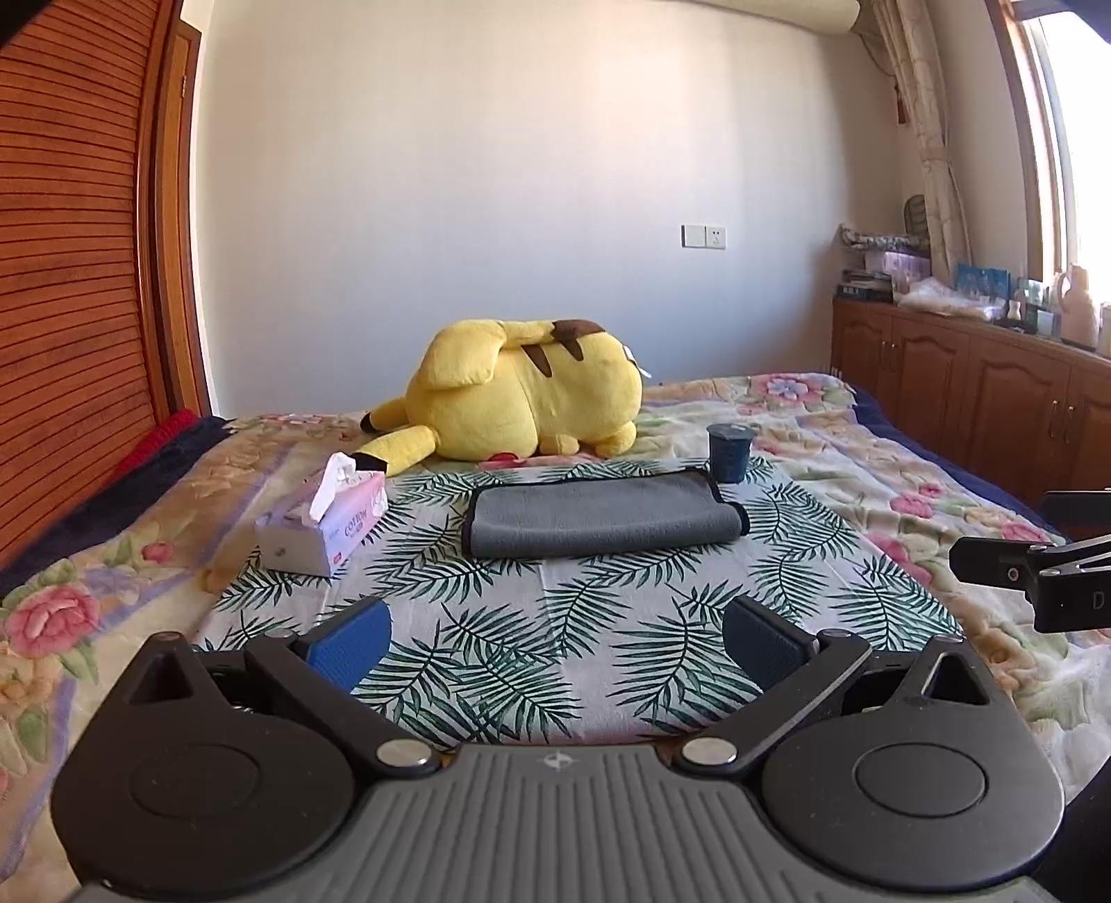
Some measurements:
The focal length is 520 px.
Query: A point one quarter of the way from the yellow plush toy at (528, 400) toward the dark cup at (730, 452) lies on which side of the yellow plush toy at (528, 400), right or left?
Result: right
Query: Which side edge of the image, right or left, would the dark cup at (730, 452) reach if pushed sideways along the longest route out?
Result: left
